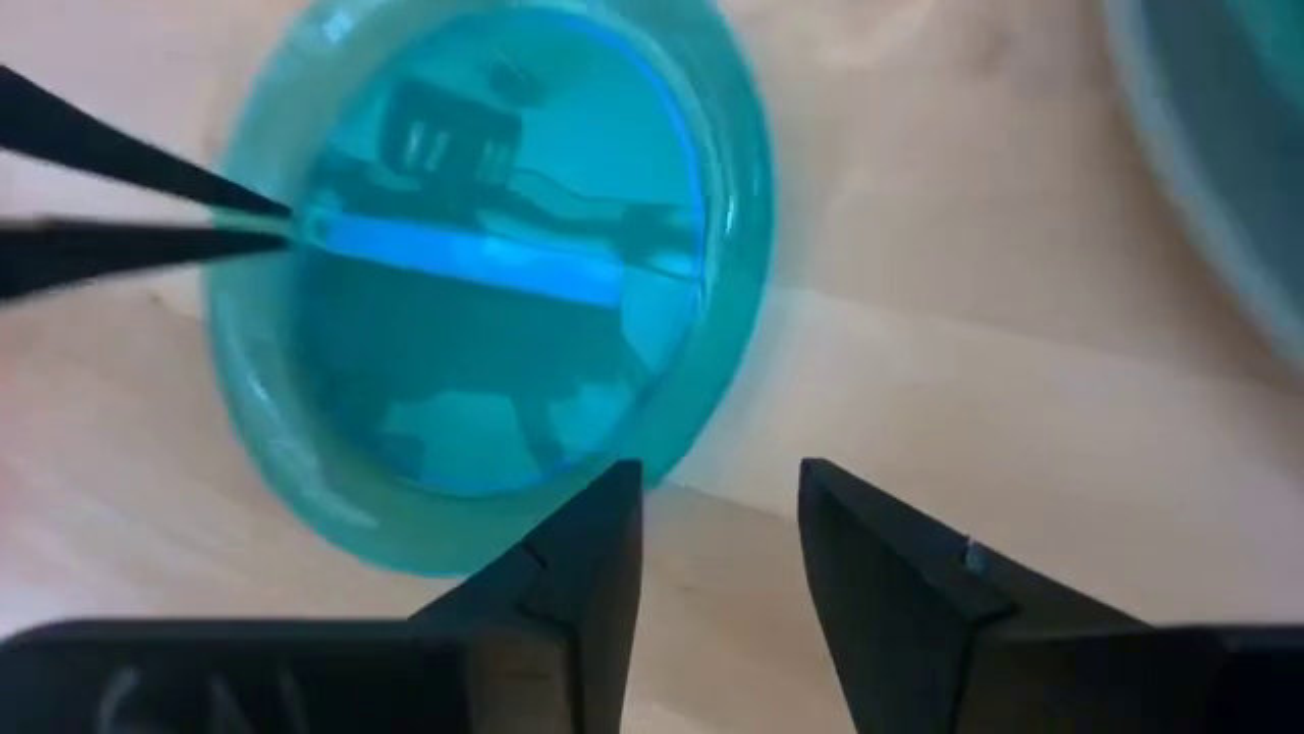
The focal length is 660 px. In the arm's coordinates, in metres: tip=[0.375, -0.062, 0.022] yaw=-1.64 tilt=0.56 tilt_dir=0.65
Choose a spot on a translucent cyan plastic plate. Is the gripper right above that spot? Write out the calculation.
Translucent cyan plastic plate: pixel (485, 339)
Going straight down, the gripper lands at: (763, 469)
Offset right in the picture: about -0.067 m
Offset up in the picture: about 0.028 m
Picture right, in the arm's axes = (cos(yaw), sin(yaw)) = (cos(-1.64), sin(-1.64)) = (-0.069, -0.998)
Picture up, in the arm's axes = (-sin(yaw), cos(yaw)) = (0.998, -0.069)
Move = offset right * picture right + offset up * picture up = -0.067 * (-0.069, -0.998) + 0.028 * (0.998, -0.069) = (0.033, 0.065) m
Target = tip + move = (0.375, -0.062) + (0.033, 0.065) = (0.408, 0.003) m
Length of the move = sqrt(0.033^2 + 0.065^2) = 0.073 m
Lined up (within 0.02 m)? 0.073 >= 0.02, so no
